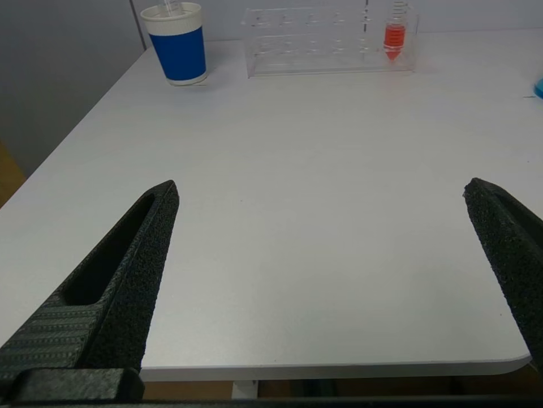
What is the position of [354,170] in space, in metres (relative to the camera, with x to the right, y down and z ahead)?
(0.082, -0.032, 0.349)

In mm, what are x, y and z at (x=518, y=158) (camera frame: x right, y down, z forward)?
(242, -44, 337)

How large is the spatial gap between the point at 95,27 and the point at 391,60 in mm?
556

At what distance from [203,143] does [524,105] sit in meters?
0.380

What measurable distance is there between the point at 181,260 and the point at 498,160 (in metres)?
0.308

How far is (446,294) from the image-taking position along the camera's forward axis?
0.786ft

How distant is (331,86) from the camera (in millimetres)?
494

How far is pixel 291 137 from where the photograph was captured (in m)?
0.404

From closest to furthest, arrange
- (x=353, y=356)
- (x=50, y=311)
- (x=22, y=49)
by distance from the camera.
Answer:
(x=50, y=311) → (x=353, y=356) → (x=22, y=49)

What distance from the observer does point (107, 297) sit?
3.11 inches

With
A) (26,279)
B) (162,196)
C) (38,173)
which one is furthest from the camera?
(38,173)

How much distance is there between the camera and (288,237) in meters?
0.294

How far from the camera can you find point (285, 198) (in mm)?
329

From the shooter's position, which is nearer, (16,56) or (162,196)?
(162,196)

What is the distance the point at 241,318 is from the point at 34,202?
24.8 cm

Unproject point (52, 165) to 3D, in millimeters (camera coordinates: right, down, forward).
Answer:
(-233, -41, 406)

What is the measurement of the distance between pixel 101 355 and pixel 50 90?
3.015ft

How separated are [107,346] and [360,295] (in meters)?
0.199

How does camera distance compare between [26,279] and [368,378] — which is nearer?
[368,378]

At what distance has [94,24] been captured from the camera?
0.704m

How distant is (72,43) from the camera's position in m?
0.737

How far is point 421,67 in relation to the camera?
1.710ft

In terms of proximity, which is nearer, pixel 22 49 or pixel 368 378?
pixel 368 378
